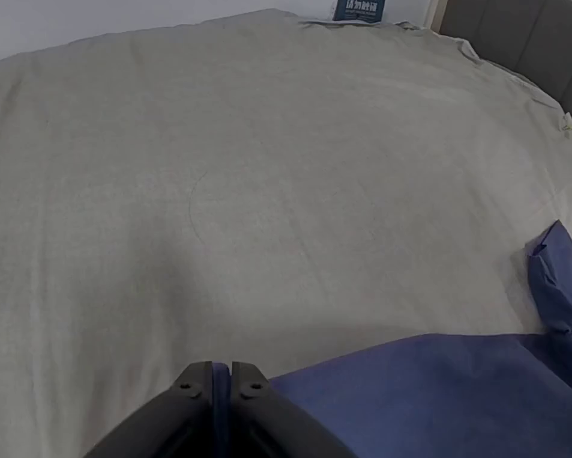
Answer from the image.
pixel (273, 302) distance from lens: 10.5 in
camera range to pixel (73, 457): 6.3 in
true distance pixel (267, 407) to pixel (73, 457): 7.2 in
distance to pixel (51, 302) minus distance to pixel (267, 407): 5.5 in
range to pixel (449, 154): 17.6 in
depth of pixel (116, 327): 8.8 in
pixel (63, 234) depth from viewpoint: 10.2 in
